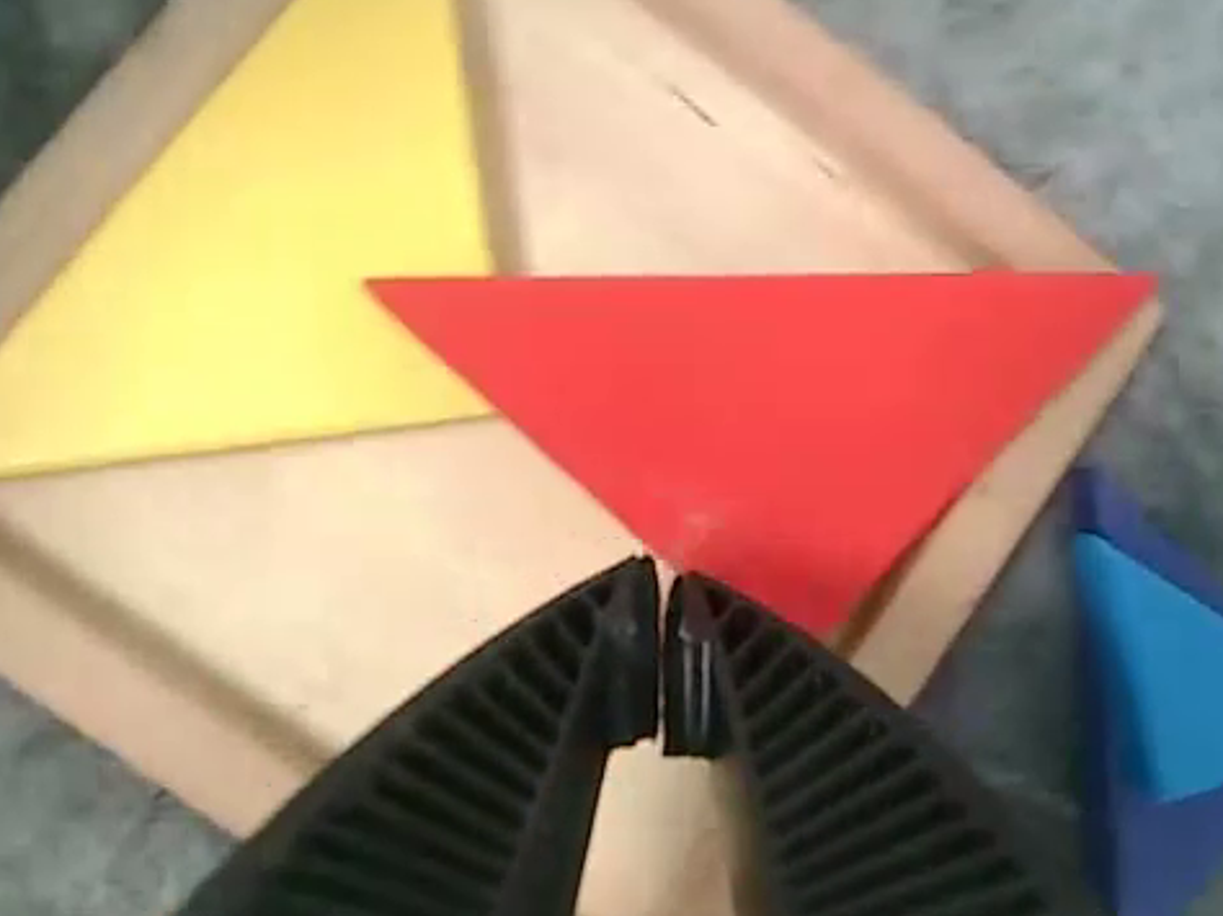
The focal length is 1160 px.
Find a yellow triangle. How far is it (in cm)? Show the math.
Position in the image: (212, 323)
Endpoints: (153, 162), (448, 416)
Size in pixels = √((448 - 153)² + (416 - 162)²) = 389 px
Real size ≈ 4.5 cm
Distance from the camera = focal length × real size / size in pixels = 1160 × 4.5 / 389 = 13.4 cm
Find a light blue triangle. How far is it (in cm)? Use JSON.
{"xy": [1216, 710], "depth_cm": 14.7}
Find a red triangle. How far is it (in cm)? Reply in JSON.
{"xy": [772, 429], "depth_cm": 14.7}
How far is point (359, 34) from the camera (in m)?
0.141
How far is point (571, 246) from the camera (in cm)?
15.0
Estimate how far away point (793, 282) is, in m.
0.147
